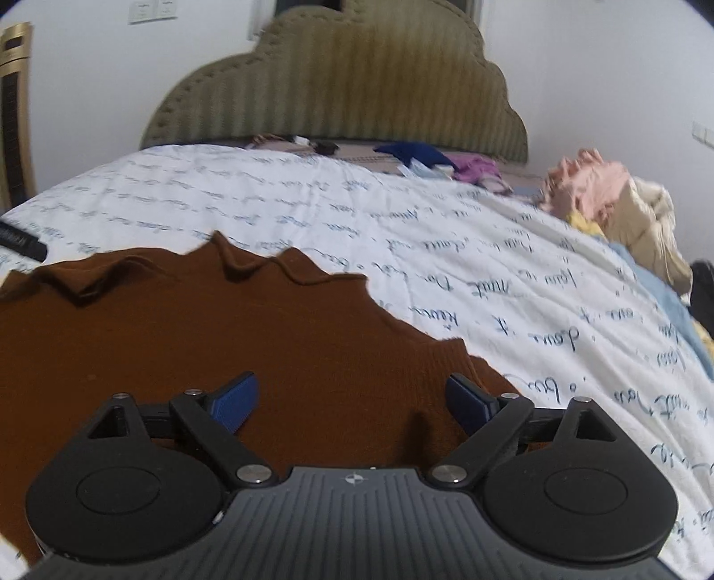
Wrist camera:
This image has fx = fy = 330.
farther of the olive padded headboard at (339, 89) and point (481, 154) = point (481, 154)
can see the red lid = false
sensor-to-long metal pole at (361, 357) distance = no long metal pole in view
